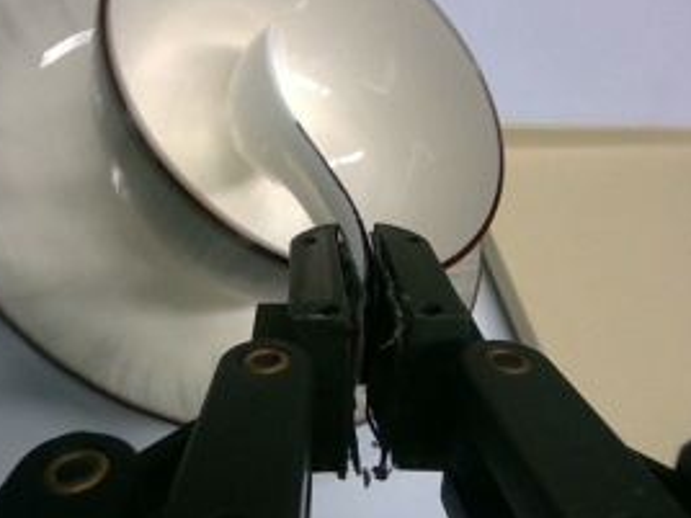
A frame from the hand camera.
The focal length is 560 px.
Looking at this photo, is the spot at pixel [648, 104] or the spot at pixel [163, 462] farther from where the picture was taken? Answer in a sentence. Given the spot at pixel [648, 104] and the spot at pixel [163, 462], the farther one from the lens is the spot at pixel [648, 104].
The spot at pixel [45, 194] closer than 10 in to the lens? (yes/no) Yes.
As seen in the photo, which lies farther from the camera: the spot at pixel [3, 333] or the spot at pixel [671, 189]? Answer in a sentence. Between the spot at pixel [3, 333] and the spot at pixel [671, 189], the one lying at greater depth is the spot at pixel [671, 189].
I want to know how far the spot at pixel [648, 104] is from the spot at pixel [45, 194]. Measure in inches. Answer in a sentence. The spot at pixel [648, 104] and the spot at pixel [45, 194] are 16 in apart.
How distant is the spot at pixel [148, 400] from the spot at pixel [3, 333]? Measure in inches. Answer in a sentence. The distance separating the spot at pixel [3, 333] and the spot at pixel [148, 400] is roughly 2 in.
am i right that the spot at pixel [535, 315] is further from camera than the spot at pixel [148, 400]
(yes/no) Yes.
